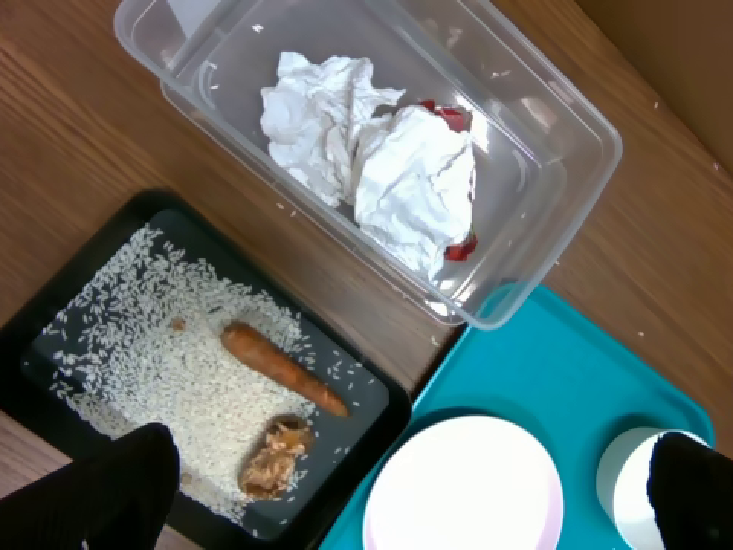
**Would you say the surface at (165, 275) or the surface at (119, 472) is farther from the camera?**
The surface at (165, 275).

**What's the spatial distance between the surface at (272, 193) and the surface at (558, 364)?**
~30.5cm.

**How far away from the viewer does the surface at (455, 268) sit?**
~43.5cm.

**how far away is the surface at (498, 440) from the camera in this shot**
~44.0cm.

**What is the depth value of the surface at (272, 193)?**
~42.1cm.

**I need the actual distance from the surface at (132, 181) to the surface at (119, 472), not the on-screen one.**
~36.9cm.

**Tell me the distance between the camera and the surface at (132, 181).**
~40.5cm.

